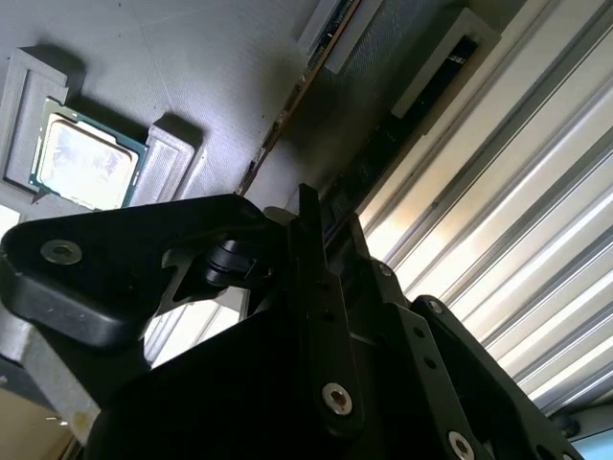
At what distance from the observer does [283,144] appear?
0.487 feet

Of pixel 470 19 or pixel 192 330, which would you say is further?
pixel 192 330

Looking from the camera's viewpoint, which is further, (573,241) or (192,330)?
(192,330)

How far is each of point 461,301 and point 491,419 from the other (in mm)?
124

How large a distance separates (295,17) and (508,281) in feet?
0.519

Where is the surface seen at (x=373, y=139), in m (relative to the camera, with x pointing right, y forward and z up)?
(0.026, 0.146, 0.035)

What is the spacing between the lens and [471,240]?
0.179m

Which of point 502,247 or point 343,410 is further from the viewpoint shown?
point 502,247

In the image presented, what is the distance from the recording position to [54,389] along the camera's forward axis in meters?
0.064

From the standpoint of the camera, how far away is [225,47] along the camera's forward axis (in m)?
0.131

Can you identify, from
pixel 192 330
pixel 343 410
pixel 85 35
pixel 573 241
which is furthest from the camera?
pixel 192 330

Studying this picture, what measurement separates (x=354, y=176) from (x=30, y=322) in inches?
4.37

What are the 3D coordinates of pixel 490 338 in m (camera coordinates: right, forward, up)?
(0.104, 0.211, -0.062)

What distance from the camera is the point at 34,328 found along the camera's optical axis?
0.213 ft

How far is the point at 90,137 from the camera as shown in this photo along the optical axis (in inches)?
5.35

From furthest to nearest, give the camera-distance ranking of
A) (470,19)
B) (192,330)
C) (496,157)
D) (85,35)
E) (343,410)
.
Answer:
(192,330), (496,157), (85,35), (470,19), (343,410)

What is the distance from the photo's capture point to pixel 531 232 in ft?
0.581

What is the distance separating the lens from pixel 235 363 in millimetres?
72

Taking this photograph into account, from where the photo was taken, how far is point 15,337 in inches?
2.62

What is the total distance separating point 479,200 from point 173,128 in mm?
133

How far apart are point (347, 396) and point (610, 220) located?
17.8 centimetres

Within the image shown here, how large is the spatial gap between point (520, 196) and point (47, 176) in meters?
0.196

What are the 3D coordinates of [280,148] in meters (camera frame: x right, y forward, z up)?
(-0.010, 0.149, 0.032)
